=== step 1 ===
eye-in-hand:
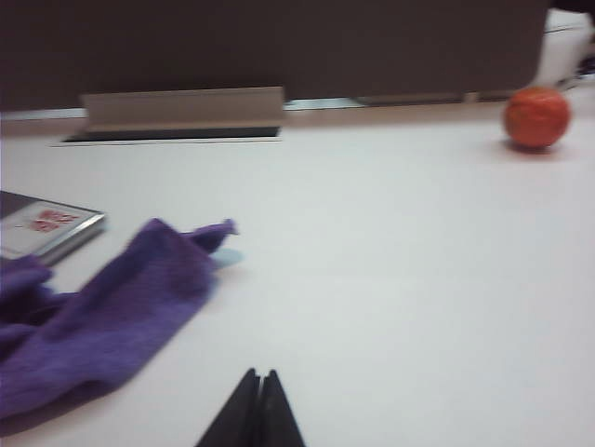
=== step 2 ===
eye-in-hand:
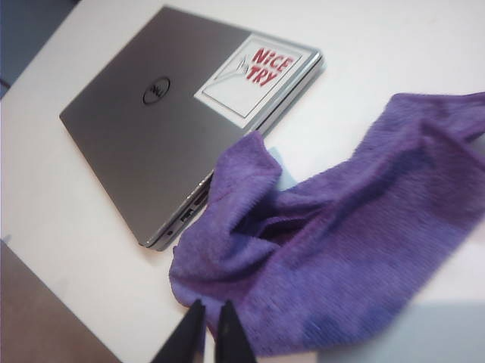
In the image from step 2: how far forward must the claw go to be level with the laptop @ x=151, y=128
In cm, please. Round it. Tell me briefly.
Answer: About 28 cm.
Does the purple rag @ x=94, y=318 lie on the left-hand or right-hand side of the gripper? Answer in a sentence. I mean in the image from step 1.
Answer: The answer is left.
